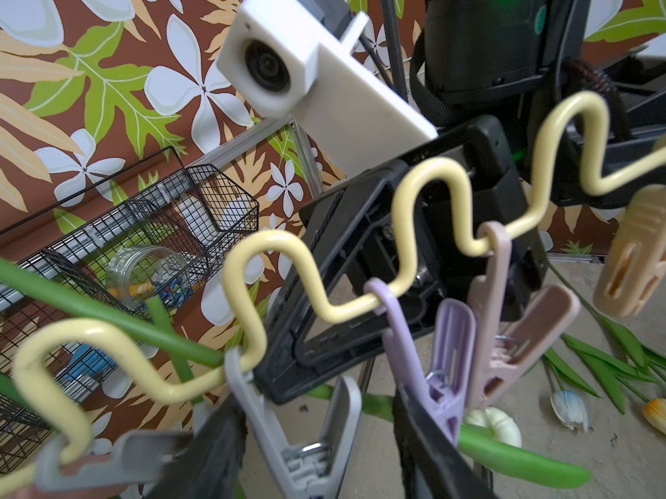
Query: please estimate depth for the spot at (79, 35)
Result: 373 mm.
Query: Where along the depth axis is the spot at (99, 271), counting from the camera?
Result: 403 mm.
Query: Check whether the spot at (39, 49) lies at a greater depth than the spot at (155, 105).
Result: No.
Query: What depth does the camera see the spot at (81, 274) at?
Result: 328 mm.
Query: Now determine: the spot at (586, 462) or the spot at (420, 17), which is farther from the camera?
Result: The spot at (420, 17).
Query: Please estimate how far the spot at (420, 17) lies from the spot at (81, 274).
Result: 651 mm.
